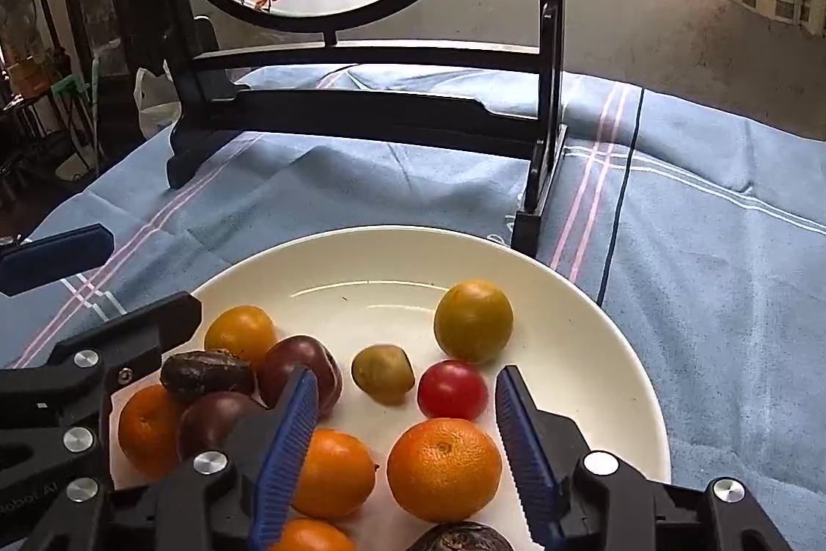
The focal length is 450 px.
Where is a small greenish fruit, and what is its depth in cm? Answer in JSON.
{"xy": [381, 373], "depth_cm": 19.5}
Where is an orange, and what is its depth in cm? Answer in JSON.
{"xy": [444, 469], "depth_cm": 14.7}
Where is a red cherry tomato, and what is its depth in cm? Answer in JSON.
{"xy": [453, 389], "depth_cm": 17.9}
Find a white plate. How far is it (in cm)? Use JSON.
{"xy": [589, 321], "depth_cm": 19.6}
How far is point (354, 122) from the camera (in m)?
0.356
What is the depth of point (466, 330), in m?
0.201
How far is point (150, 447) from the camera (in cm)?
16.0
